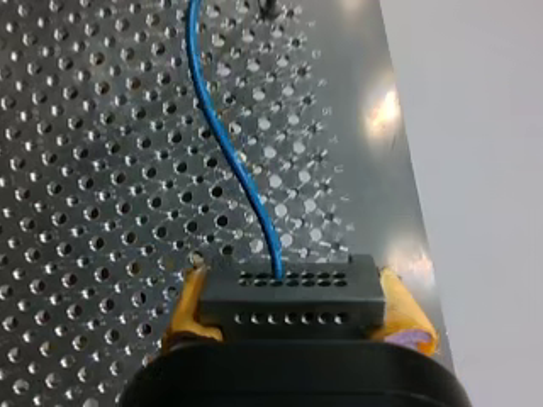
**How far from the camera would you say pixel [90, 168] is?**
333 mm

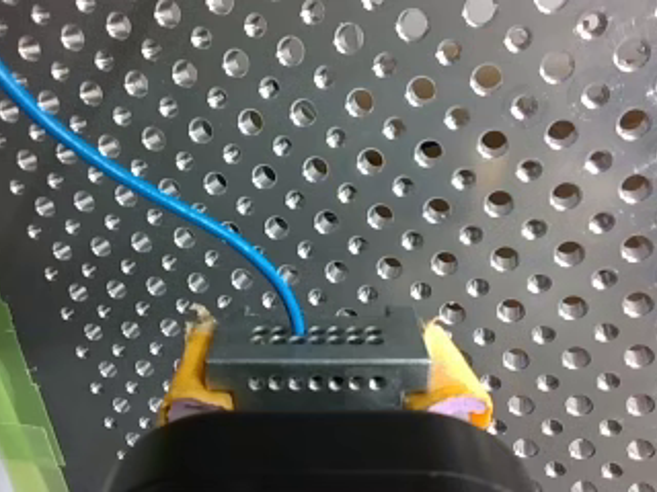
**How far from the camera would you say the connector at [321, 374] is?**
113 mm

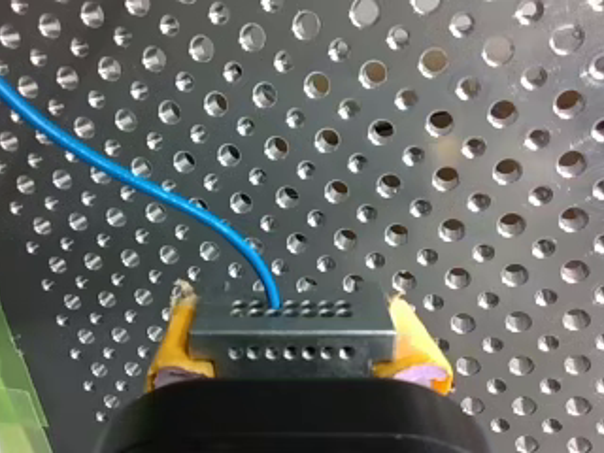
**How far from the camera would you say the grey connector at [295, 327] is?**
110 mm

